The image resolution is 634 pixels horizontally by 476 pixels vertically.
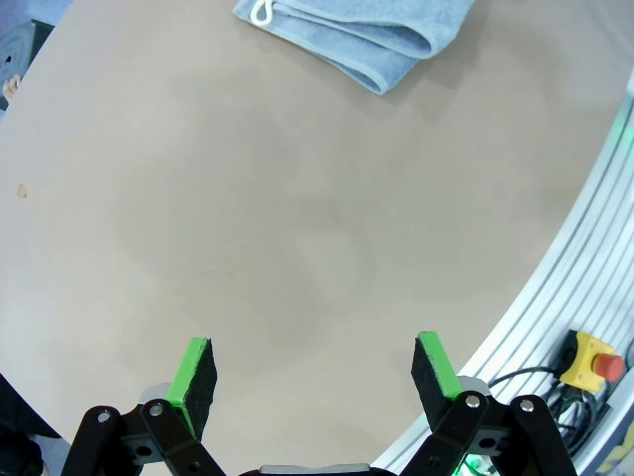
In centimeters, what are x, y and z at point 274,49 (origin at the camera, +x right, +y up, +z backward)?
(-3.7, 17.7, -29.4)

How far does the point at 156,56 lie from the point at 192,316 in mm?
257

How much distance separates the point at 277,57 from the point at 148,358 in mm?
317

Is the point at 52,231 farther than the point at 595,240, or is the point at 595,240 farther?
the point at 595,240

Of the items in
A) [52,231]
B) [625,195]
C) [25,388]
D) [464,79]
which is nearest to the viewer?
[464,79]

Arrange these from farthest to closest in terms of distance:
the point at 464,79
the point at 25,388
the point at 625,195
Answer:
the point at 625,195
the point at 25,388
the point at 464,79

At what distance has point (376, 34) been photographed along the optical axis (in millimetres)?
277

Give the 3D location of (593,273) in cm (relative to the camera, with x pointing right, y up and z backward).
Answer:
(43.0, -4.6, -43.7)

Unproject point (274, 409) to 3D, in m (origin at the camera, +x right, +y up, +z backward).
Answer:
(-0.040, -0.162, -0.325)

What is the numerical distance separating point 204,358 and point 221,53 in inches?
11.08

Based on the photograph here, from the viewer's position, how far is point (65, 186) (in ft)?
1.017

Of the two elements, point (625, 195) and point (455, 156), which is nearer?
point (455, 156)

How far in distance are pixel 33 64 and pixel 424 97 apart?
0.449m

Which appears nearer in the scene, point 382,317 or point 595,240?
point 382,317

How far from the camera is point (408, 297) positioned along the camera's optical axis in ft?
1.022

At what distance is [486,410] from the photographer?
8.9 cm

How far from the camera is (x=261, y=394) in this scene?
0.324 m

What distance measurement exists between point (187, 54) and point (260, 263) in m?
0.212

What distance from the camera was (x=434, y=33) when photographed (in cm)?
26.9

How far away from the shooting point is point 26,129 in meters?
0.305

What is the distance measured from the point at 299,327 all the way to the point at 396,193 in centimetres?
14.6

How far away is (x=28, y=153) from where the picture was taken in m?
0.307

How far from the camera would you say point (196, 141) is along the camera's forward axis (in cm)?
30.3
